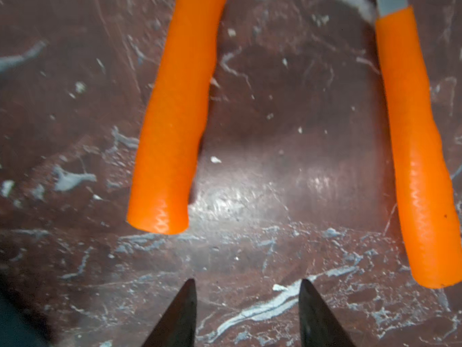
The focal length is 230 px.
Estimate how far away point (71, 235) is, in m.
0.147
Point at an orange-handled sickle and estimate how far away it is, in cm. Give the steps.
Position in the image: (176, 112)
Endpoints: (153, 89), (208, 99)
Size in pixels = √((208 − 153)² + (99 − 89)²) = 56 px
Physical size ≈ 2.5 cm
Distance from the camera = focal length × physical size / size in pixels = 230 × 2.5 / 56 = 10.3 cm
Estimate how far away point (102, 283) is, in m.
0.161
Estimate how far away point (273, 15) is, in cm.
10.4
